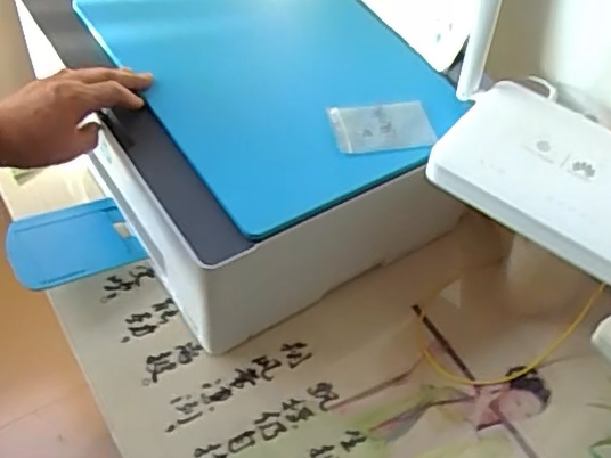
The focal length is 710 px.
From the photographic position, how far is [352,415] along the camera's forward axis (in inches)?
25.33

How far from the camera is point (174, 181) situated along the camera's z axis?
60.2 cm

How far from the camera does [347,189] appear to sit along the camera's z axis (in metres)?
0.597

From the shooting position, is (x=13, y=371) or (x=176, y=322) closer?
(x=176, y=322)

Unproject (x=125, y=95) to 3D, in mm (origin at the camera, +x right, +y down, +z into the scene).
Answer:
(-161, -120, 639)

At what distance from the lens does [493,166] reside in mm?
584

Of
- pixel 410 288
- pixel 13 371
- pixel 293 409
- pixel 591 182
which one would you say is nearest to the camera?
pixel 591 182

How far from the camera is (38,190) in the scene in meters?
0.807

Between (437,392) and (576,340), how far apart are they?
0.151m

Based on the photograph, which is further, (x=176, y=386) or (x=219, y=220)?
(x=176, y=386)

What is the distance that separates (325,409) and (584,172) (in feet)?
0.995

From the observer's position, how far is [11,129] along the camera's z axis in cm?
58.4

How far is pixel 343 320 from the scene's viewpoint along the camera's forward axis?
710 millimetres

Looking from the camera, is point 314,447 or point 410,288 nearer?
point 314,447

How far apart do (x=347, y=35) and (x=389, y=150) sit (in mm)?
175

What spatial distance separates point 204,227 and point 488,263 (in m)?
0.328

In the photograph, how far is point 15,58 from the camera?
4.607 ft

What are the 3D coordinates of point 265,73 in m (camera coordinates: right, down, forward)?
(-0.041, -0.157, 0.717)

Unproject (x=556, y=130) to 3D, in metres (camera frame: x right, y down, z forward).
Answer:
(0.215, -0.084, 0.606)

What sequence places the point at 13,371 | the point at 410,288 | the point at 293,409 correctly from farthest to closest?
1. the point at 13,371
2. the point at 410,288
3. the point at 293,409

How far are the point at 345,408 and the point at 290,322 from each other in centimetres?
10.5

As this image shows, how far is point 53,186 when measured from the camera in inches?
31.81

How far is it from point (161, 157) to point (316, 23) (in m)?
0.247
